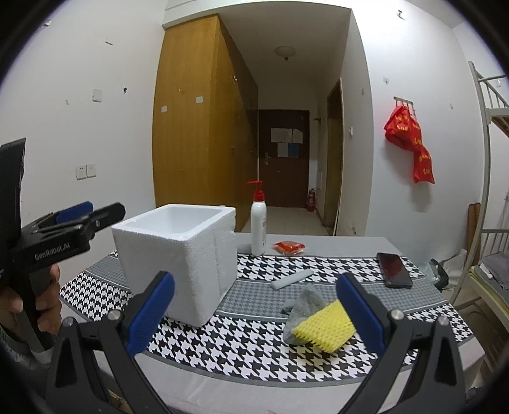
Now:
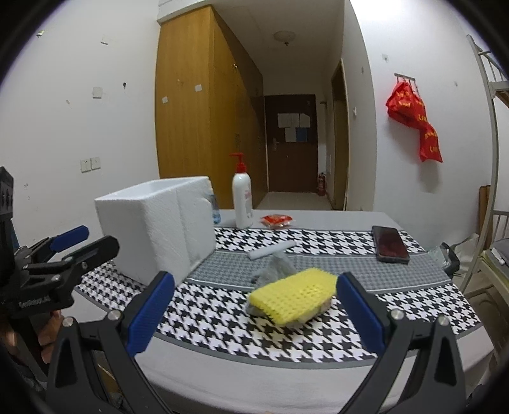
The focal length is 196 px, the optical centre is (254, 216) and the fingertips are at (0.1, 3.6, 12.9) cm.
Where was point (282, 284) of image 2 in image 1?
[320, 317]
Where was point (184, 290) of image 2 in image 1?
[218, 324]
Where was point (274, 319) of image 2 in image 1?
[324, 347]
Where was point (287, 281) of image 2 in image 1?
[324, 314]
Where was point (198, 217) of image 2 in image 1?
[226, 249]
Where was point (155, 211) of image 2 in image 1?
[196, 251]
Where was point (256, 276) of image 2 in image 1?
[288, 308]
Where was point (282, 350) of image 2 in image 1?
[325, 372]
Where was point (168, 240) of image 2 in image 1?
[205, 278]
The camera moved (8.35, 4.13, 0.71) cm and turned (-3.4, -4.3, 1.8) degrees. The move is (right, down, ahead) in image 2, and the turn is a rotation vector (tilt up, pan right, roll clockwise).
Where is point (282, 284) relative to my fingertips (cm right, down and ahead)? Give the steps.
In image 1: (320, 317)
Lens distortion: too large to triangulate
Depth by eye: about 23.5 cm
Right of the camera: about 3.4 cm
Down from the camera: about 8.6 cm
Offset = (right, down, depth) - fingertips = (3.4, 8.6, 23.5) - (0.1, 3.6, 12.9) = (3.3, 5.0, 10.6) cm
Between the fingers? no
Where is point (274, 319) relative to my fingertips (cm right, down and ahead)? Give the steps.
In image 1: (324, 347)
Lens distortion: too large to triangulate
Depth by eye: about 18.2 cm
Right of the camera: about 2.1 cm
Down from the camera: about 10.6 cm
Offset = (right, down, depth) - fingertips = (2.1, 10.6, 18.2) - (0.1, 3.6, 12.9) = (2.0, 7.0, 5.3) cm
Between the fingers? no
